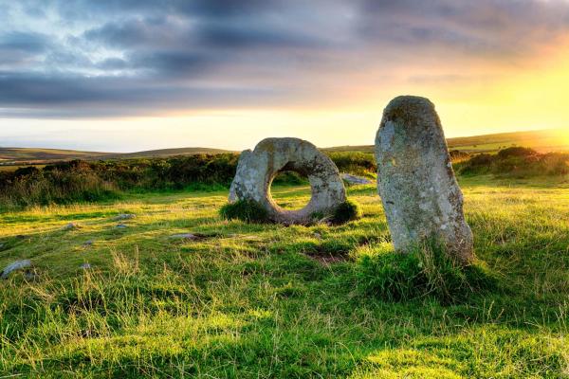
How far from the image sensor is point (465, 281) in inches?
284

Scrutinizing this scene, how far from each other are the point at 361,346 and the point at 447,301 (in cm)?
238

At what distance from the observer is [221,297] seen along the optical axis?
22.9 feet

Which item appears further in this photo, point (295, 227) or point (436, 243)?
point (295, 227)

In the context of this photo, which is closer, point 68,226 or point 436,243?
point 436,243

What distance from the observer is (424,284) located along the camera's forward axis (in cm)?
719

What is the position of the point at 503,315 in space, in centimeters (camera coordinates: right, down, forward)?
(319, 185, 641)

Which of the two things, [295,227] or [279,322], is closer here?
[279,322]

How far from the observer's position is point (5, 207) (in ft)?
65.7

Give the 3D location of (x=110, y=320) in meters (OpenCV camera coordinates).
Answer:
(-2.46, 1.86, 6.21)

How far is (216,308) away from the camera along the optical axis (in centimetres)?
659

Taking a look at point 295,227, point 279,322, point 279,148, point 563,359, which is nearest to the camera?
point 563,359

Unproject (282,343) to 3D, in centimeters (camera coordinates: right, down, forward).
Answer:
(-3, 174, 495)

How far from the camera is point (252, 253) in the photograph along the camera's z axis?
9523mm

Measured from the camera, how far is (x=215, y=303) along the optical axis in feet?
22.1

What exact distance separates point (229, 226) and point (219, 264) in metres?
3.94

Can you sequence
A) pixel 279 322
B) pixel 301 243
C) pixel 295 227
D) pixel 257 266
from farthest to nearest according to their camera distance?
pixel 295 227 → pixel 301 243 → pixel 257 266 → pixel 279 322

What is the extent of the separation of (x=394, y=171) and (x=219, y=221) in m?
6.75

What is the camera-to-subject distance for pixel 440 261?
735 cm

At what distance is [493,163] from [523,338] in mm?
27328

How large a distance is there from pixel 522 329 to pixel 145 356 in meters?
4.77

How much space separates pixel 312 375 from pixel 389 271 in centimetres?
329

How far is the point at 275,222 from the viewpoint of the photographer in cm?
1348
